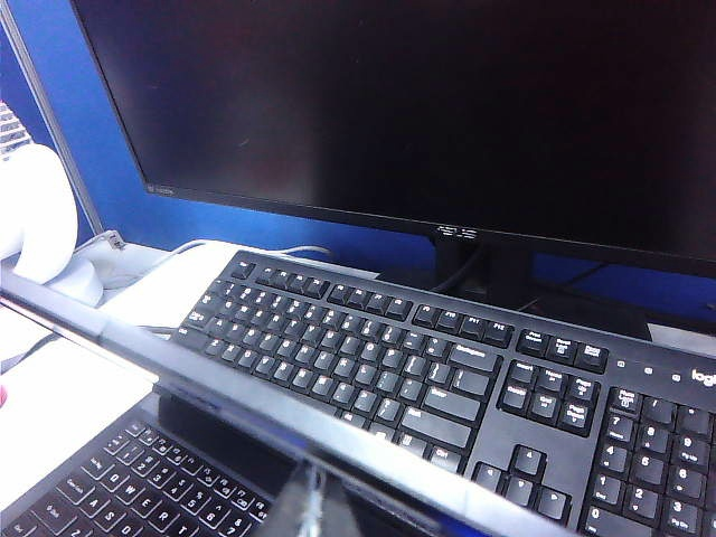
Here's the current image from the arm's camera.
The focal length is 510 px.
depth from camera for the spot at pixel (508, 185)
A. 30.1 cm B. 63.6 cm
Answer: A. 30.1 cm
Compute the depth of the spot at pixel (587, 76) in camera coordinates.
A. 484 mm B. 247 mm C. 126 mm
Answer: B. 247 mm
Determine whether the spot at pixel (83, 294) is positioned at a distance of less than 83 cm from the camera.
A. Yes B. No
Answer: A. Yes
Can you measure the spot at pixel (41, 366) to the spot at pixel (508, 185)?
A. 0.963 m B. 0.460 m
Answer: B. 0.460 m
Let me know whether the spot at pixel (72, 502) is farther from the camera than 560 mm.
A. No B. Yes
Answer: A. No
